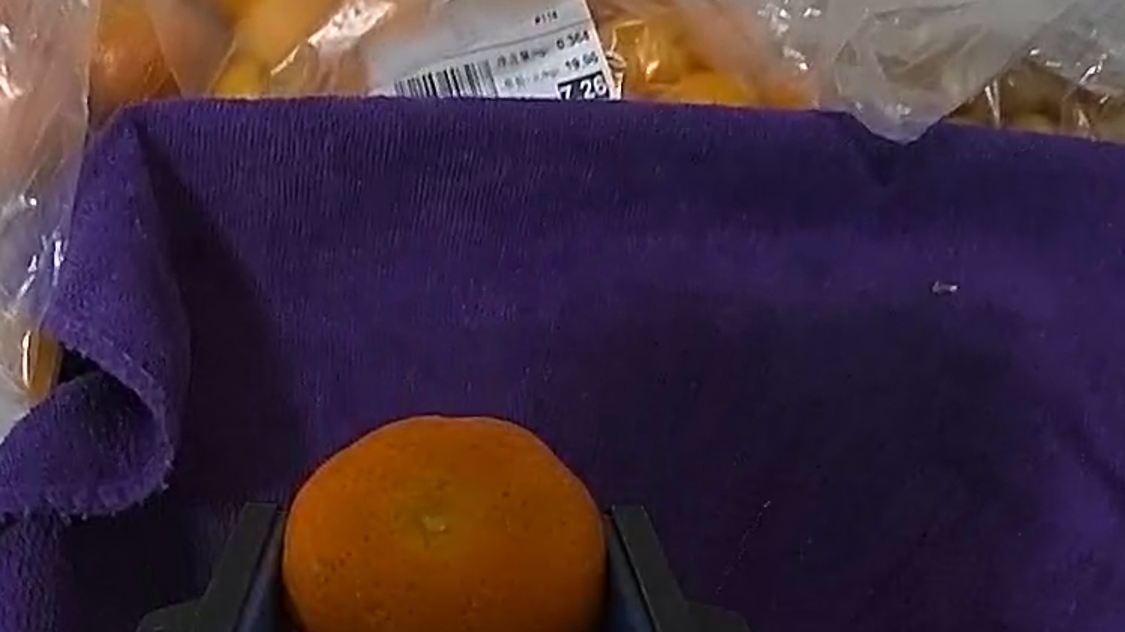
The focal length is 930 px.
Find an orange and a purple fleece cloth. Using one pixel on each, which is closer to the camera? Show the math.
Orange: pixel (444, 556), depth ~ 10.0 cm
Purple fleece cloth: pixel (904, 401), depth ~ 19.7 cm
Depths: 10.0 < 19.7
Closer to the camera: orange
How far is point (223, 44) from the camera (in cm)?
20.9
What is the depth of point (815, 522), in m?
0.17
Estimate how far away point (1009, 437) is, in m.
0.19
